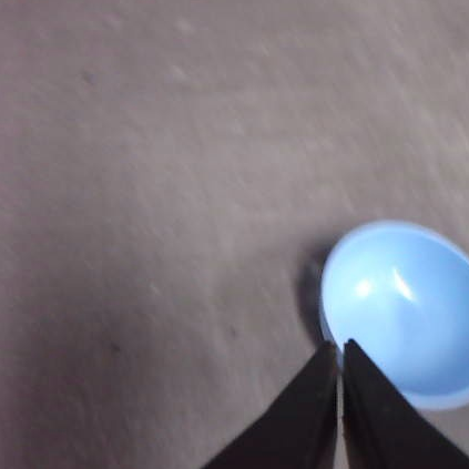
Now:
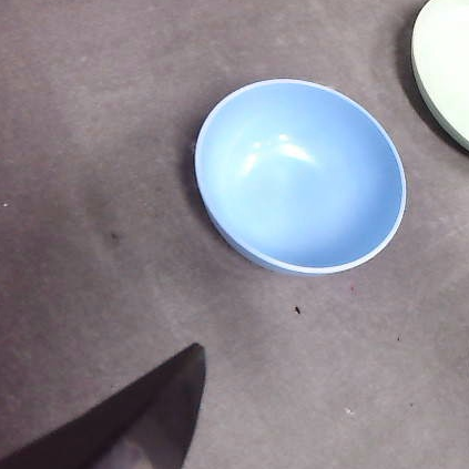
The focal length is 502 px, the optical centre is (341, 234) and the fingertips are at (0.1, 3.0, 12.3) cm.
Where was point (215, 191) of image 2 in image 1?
[333, 311]
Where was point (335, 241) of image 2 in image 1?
[434, 377]
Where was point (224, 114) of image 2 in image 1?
[351, 247]
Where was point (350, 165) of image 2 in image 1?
[453, 311]
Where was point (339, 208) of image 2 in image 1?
[437, 349]
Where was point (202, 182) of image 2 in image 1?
[325, 300]
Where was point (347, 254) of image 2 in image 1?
[444, 392]
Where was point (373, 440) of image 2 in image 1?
out of view
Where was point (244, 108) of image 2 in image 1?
[368, 244]
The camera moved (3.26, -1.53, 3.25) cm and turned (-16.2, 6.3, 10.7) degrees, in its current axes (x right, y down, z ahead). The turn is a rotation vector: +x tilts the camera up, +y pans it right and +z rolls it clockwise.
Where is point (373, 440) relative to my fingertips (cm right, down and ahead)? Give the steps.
Match in image 1: out of view, so can't triangulate
Depth by eye: about 32.1 cm
Right of the camera = (x - centre x) * depth / focal length = (373 - 341) * 32.1 / 502 = 2.0 cm
Down from the camera = (y - centre y) * depth / focal length = (440 - 234) * 32.1 / 502 = 13.2 cm
From the fingertips = (right, down, depth) - fingertips = (2.0, 13.2, 32.1) - (0.1, 3.0, 12.3) = (1.9, 10.2, 19.8) cm
Between the fingers? no
